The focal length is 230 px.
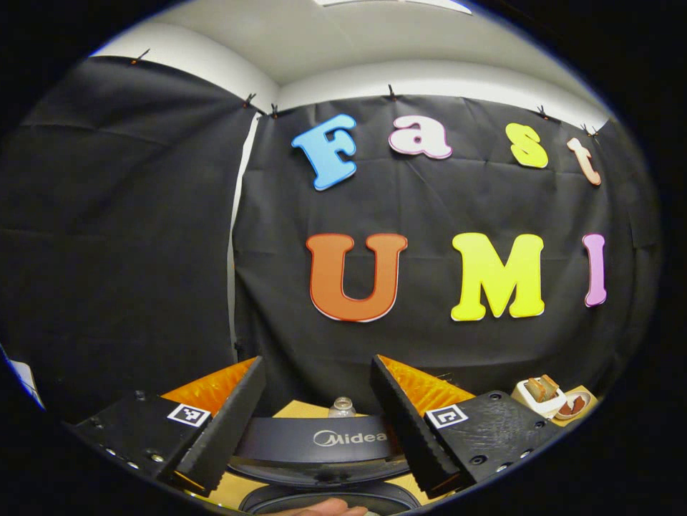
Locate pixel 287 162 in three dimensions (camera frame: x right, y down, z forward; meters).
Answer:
(-0.213, -0.425, 0.802)

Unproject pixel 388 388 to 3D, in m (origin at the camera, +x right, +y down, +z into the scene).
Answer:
(0.027, 0.082, 0.106)

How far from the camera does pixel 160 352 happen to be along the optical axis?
481 millimetres

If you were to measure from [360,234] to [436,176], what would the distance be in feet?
1.091

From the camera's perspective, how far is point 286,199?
2.526ft

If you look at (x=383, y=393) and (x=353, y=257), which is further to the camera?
(x=353, y=257)

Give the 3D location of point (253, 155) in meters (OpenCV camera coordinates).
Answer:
(-0.364, -0.484, 0.809)

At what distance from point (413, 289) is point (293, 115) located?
951mm

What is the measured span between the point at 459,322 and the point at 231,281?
2.529 ft

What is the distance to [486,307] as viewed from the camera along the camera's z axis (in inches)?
21.73

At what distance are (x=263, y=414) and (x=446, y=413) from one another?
3.262 feet

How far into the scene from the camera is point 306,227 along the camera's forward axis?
2.427 feet

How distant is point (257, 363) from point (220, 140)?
91.5 centimetres

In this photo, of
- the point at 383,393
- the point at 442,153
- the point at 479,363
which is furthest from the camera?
the point at 442,153

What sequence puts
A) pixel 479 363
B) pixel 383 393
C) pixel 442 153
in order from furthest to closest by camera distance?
pixel 442 153
pixel 479 363
pixel 383 393

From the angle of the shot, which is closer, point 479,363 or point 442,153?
point 479,363

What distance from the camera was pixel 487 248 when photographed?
0.578m

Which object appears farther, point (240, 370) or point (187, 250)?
point (187, 250)

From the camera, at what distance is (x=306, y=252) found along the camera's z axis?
72.6 centimetres

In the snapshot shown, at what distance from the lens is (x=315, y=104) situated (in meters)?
0.806

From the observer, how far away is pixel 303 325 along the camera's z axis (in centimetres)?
66.9

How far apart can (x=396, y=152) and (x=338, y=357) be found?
781 mm

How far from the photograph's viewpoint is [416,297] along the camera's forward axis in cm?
61.3
